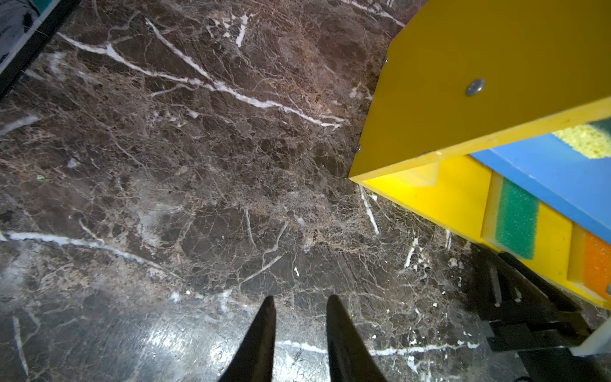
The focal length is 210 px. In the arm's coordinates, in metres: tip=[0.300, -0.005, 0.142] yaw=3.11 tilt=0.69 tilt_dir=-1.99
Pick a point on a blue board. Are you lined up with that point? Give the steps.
Blue board: at (537, 153)
Spot straight below the gripper: (258, 260)
Gap right in the image ≈ 0.159 m
Gap up in the image ≈ 0.076 m
Image right, in the arm's axes = (cos(yaw), sin(yaw)) = (cos(3.11), sin(3.11)) = (-1.000, 0.032)
Image up, in the arm's axes = (-sin(yaw), cos(yaw)) = (-0.032, -1.000)
Move = gap right × image right + gap up × image up = 0.159 × (-1.000, 0.032) + 0.076 × (-0.032, -1.000) = (-0.161, -0.071) m
Goal = tip + move = (0.300, -0.005) + (-0.161, -0.071) = (0.139, -0.076) m
Distance to move = √((-0.161)² + (-0.071)²) = 0.176 m
Lined up (within 0.02 m)? 0.176 ≥ 0.02, so no
